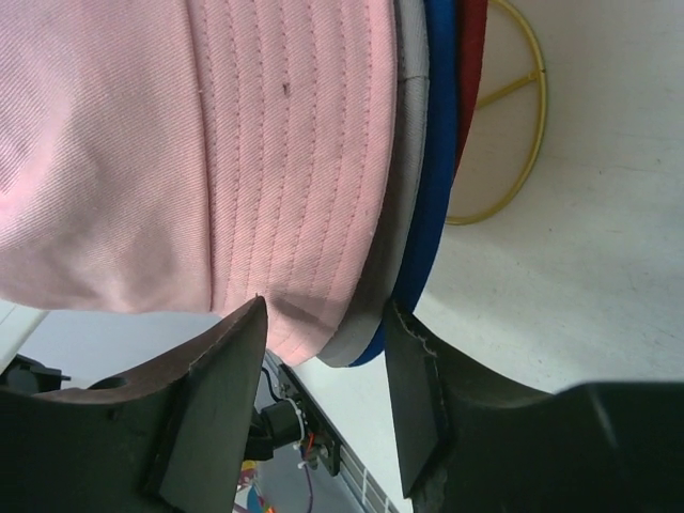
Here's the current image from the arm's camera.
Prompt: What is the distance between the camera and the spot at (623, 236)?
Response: 20.2 centimetres

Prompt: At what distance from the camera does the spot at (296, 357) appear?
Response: 17.0 centimetres

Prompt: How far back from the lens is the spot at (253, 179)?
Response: 13.0 centimetres

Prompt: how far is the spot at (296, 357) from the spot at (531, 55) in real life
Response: 20.2 centimetres

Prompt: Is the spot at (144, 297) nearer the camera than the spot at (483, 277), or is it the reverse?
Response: the spot at (144, 297)

